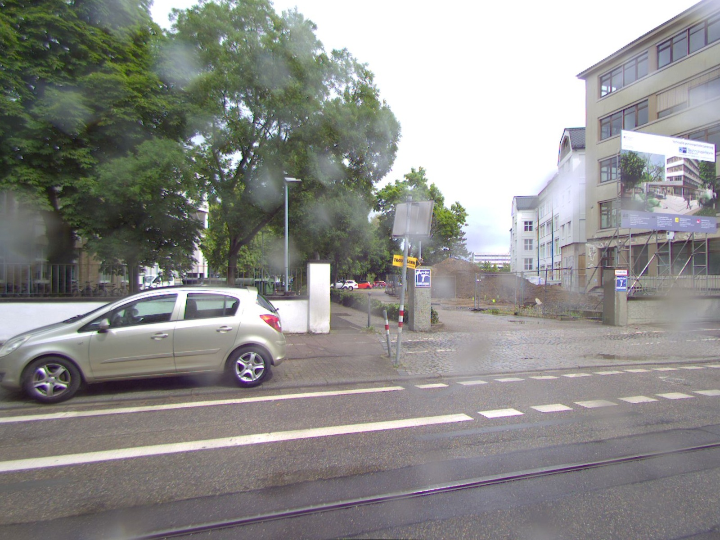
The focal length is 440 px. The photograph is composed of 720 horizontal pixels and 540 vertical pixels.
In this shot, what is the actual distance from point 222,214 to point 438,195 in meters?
28.9

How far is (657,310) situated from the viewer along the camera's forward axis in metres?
15.7

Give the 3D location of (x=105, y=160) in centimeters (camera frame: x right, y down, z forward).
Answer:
(-992, -409, 1773)

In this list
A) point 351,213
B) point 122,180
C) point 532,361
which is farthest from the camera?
point 351,213

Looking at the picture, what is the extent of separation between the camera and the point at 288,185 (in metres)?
16.6

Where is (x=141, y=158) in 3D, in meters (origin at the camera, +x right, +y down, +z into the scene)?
(-7.70, -3.79, 16.00)

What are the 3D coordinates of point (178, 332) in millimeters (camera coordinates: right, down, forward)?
(-2564, 849, 6400)

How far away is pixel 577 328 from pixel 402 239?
8066 mm

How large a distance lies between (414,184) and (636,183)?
1102 inches

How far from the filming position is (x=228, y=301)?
21.9ft

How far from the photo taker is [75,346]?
6.03 meters

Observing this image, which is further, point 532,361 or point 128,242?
point 128,242

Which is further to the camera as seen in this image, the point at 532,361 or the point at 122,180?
the point at 122,180

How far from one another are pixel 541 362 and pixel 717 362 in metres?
3.58

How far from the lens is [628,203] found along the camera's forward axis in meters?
16.0

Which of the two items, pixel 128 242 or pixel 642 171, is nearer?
pixel 642 171

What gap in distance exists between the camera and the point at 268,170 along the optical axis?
16495 mm

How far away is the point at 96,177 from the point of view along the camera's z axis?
56.9ft

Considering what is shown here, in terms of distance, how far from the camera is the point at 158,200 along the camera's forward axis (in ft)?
54.6

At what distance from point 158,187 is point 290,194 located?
187 inches

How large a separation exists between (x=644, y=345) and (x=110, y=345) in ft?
37.6

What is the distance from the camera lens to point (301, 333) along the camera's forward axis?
11736mm

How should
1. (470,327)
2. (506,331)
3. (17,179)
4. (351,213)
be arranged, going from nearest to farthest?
1. (506,331)
2. (470,327)
3. (17,179)
4. (351,213)
